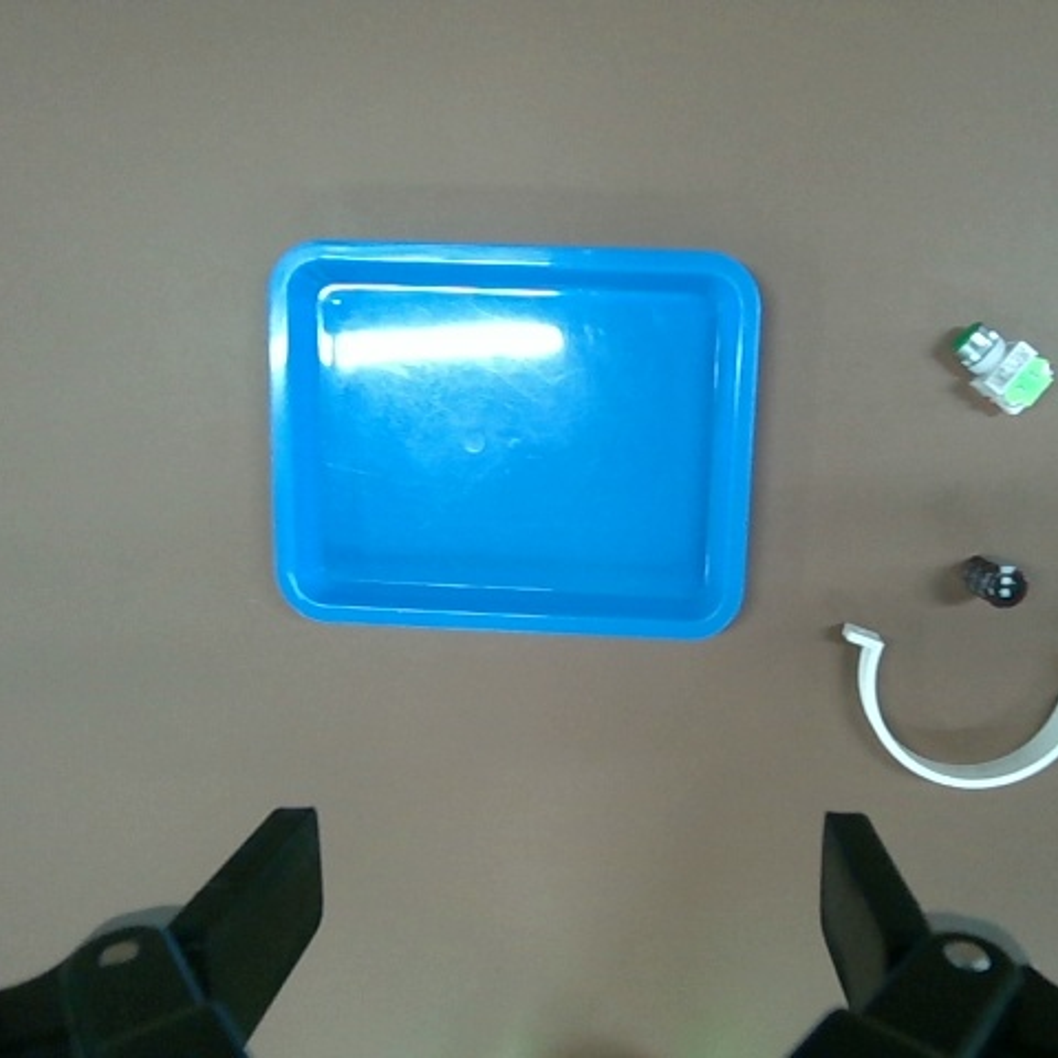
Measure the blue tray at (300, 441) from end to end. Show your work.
Real size ~ 33.3 cm
Opposite edges: (271, 431), (752, 447)
Size in the image = sqrt((752 - 271)**2 + (447 - 431)**2) = 481 px
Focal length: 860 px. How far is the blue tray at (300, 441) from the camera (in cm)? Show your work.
Distance from the camera = focal length * real size / size in the image = 860 * 33.3 / 481 = 59.5 cm
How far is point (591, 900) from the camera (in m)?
0.673
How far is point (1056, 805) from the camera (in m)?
0.646
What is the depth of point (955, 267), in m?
0.586
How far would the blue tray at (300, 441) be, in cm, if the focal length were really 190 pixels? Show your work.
Distance from the camera = focal length * real size / size in the image = 190 * 33.3 / 481 = 13.2 cm
